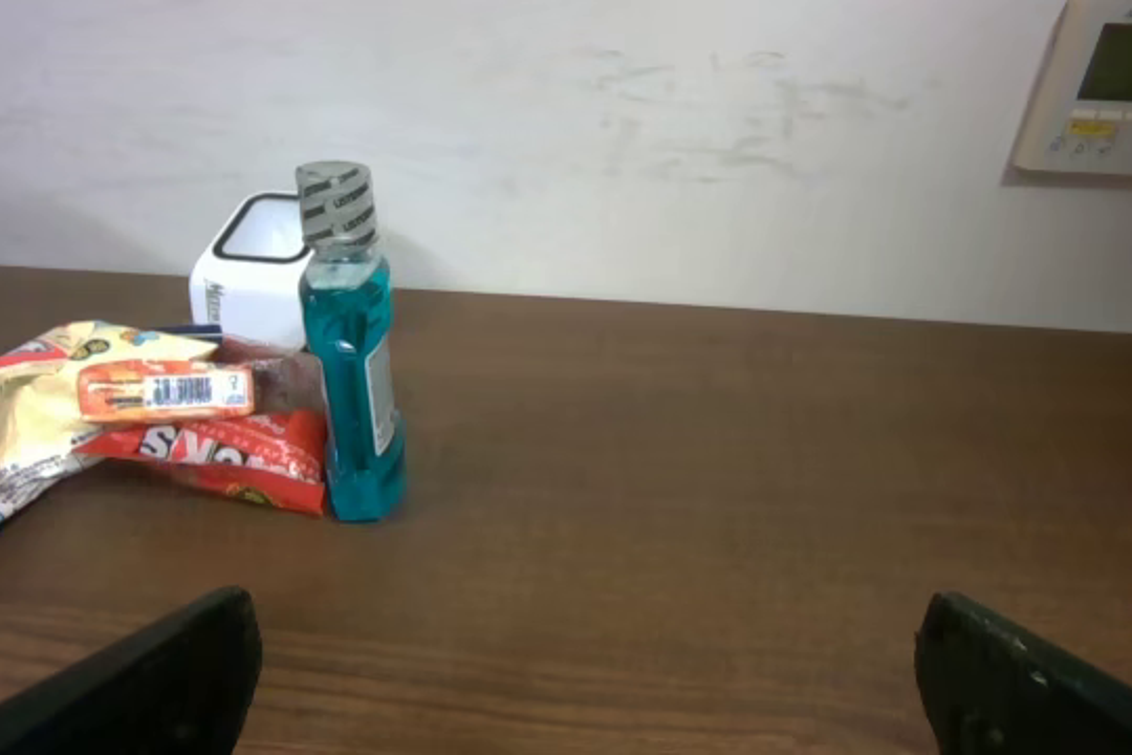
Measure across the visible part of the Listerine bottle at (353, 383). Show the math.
True size ≈ 17.6 cm
Opposite edges: (333, 163), (366, 518)
Size in pixels = √((366 - 333)² + (518 - 163)²) = 357 px
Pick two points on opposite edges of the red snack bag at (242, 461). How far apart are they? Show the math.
True size ≈ 9.8 cm
Opposite edges: (116, 458), (321, 463)
Size in pixels = √((321 - 116)² + (463 - 458)²) = 205 px
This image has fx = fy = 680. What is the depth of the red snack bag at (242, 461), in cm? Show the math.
Depth = focal length · true size / size in pixels = 680 · 9.8 / 205 = 32.5 cm
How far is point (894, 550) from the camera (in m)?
0.361
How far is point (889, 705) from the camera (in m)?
0.279
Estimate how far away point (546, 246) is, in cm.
61.7
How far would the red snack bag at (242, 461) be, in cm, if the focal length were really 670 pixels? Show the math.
Depth = focal length · true size / size in pixels = 670 · 9.8 / 205 = 32.0 cm
